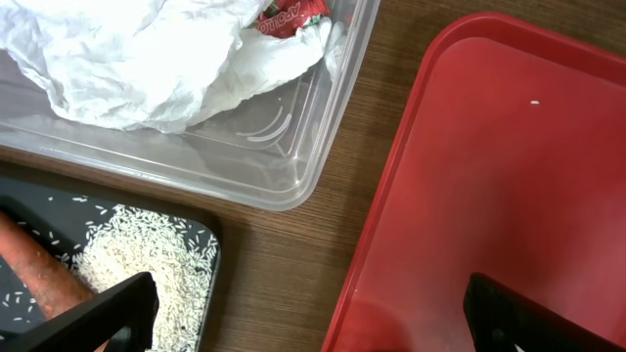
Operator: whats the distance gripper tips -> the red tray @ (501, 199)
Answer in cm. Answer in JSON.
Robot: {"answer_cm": 24.0}
